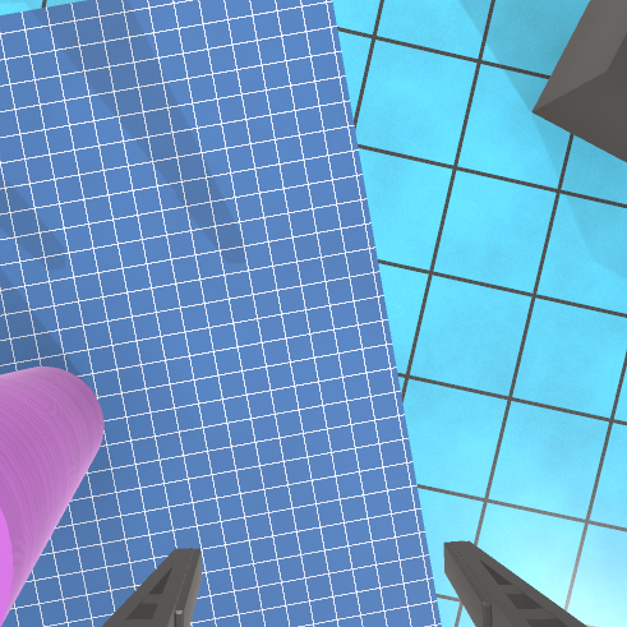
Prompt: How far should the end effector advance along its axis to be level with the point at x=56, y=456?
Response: 0.024 metres

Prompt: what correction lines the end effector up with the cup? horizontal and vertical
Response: 0.075 metres to the left; 0.022 metres up

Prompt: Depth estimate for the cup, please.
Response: 0.140 metres

